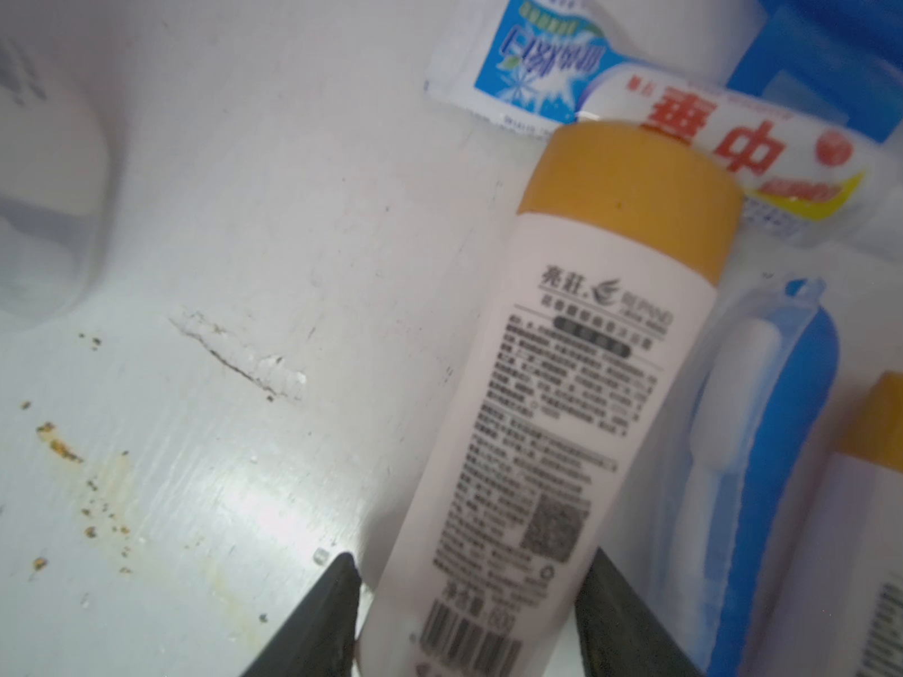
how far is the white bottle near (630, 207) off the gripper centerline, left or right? right 0.030 m
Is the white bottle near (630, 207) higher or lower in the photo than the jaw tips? higher
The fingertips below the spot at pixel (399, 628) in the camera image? no
